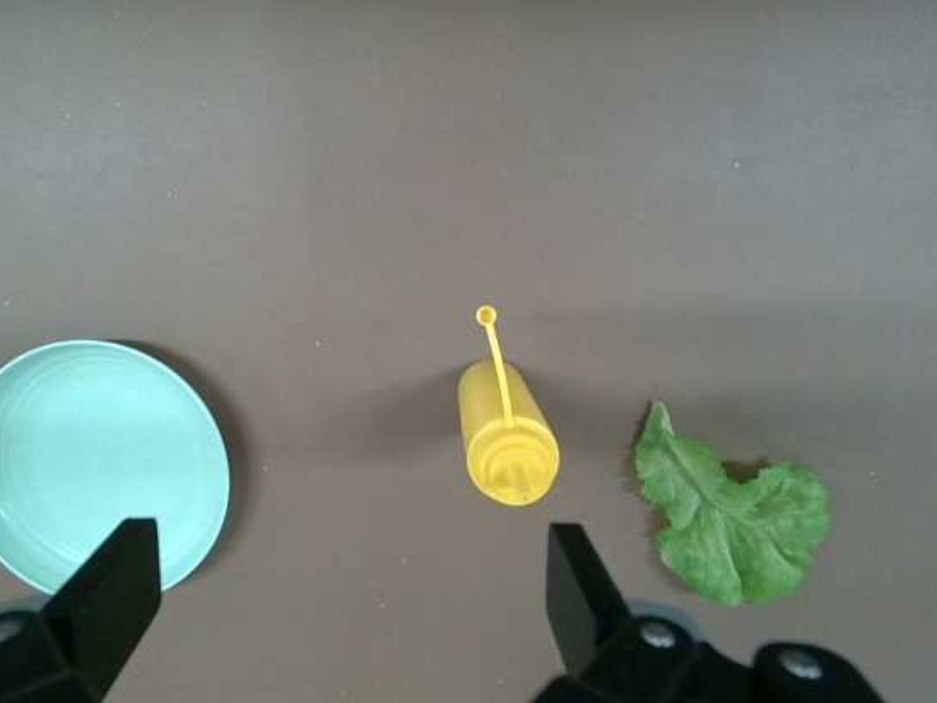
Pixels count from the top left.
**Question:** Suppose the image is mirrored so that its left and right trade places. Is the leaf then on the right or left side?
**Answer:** Left

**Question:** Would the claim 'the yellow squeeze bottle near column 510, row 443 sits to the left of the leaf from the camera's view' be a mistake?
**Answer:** No

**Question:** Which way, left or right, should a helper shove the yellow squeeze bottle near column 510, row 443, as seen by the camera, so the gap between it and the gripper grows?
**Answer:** Right

